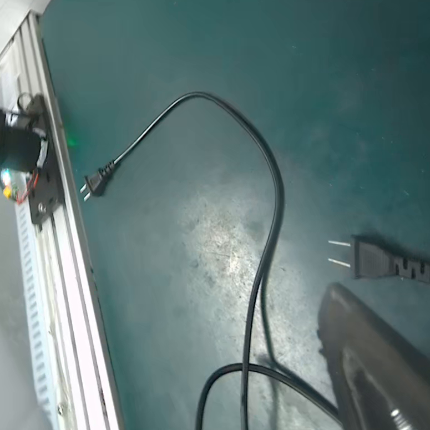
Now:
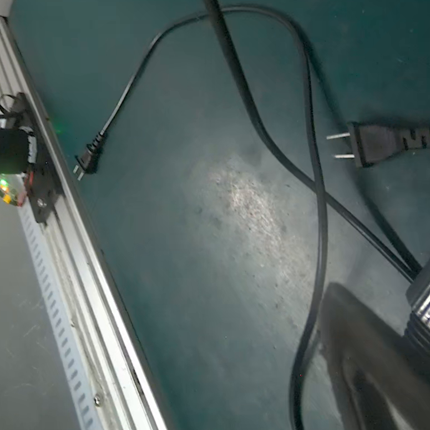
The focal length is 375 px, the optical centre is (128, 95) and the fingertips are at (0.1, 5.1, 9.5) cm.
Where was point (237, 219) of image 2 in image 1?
[229, 285]
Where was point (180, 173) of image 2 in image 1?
[183, 224]
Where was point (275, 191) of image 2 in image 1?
[270, 270]
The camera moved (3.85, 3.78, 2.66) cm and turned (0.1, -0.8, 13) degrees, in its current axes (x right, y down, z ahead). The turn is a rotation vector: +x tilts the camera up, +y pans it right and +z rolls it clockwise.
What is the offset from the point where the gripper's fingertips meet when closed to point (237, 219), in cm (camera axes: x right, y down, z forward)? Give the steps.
Match in image 1: (229, 285)
Lens distortion: small, but non-square pixels can throw off triangulation
Estimated depth ~ 29.7 cm
Right of the camera ~ 8.6 cm
Down from the camera ~ 9.2 cm
Offset = (right, down, depth) - fingertips = (8.6, 9.2, 29.7) - (0.1, 5.1, 9.5) = (8.5, 4.1, 20.2) cm
Between the fingers? no
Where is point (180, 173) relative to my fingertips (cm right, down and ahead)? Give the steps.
Match in image 1: (183, 224)
Lens distortion: small, but non-square pixels can throw off triangulation
Estimated depth ~ 34.9 cm
Right of the camera ~ 4.8 cm
Down from the camera ~ 6.8 cm
Offset = (right, down, depth) - fingertips = (4.8, 6.8, 34.9) - (0.1, 5.1, 9.5) = (4.7, 1.7, 25.4) cm
Between the fingers? no
